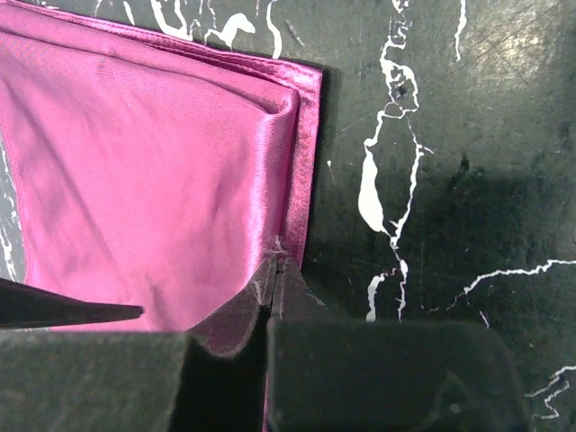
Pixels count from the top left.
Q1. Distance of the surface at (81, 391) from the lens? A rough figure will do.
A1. Roughly 0.03 m.

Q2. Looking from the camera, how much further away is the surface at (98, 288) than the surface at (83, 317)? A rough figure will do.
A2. The surface at (98, 288) sits 0.10 m further back.

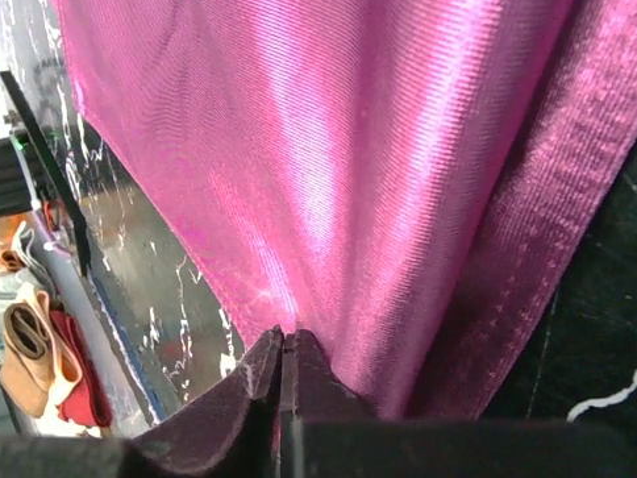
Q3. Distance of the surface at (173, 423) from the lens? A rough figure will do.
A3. Roughly 0.08 m.

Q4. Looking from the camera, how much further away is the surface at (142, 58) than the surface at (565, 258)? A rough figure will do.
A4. The surface at (142, 58) sits 0.11 m further back.

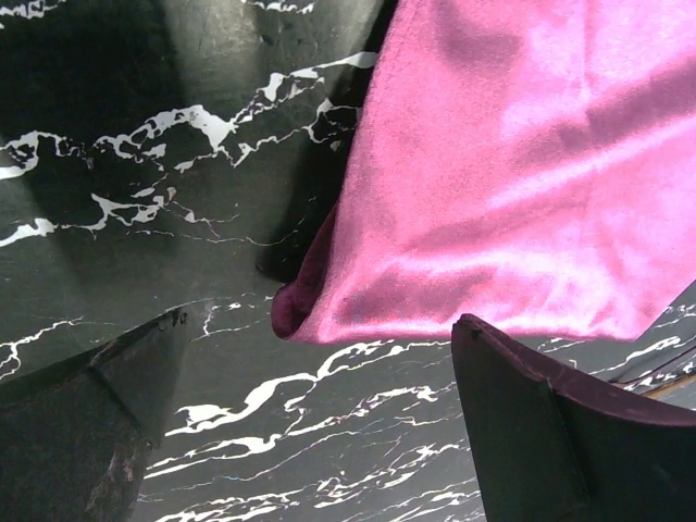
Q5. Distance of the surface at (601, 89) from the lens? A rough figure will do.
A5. Roughly 0.17 m.

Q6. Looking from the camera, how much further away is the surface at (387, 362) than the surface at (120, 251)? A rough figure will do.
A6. The surface at (387, 362) sits 0.10 m further back.

